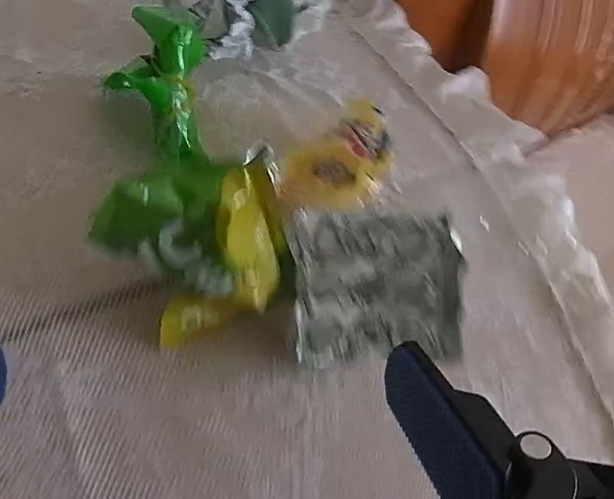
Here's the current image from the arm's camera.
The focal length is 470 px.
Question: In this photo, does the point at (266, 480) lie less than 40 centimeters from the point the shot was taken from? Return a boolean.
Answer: True

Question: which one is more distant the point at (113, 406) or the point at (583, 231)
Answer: The point at (583, 231) lies farther out.

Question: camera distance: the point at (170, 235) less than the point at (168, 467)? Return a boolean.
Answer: True

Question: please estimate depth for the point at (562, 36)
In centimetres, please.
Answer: The camera is 61.1 centimeters from the point at (562, 36).

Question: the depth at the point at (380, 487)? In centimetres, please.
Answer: 19.7 centimeters from the camera.

